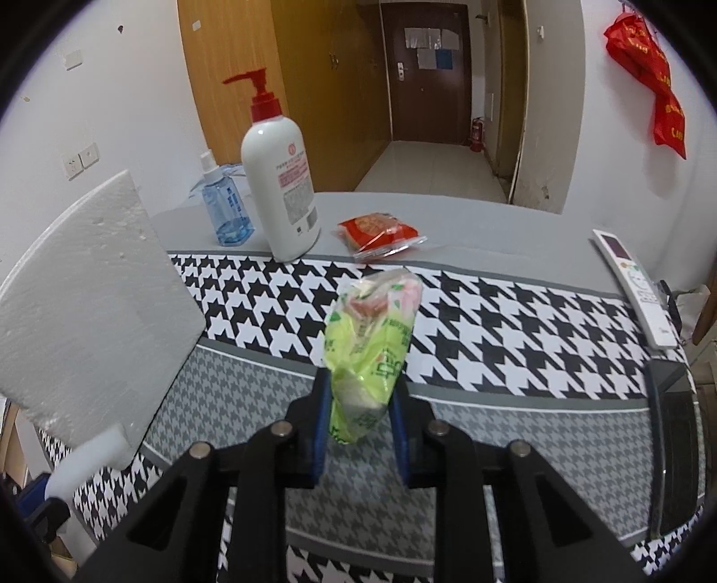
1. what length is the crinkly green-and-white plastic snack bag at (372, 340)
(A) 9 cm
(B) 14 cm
A
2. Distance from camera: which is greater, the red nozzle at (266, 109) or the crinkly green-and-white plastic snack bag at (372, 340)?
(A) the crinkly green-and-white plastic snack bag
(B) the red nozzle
B
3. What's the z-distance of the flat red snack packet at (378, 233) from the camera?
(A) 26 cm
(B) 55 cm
A
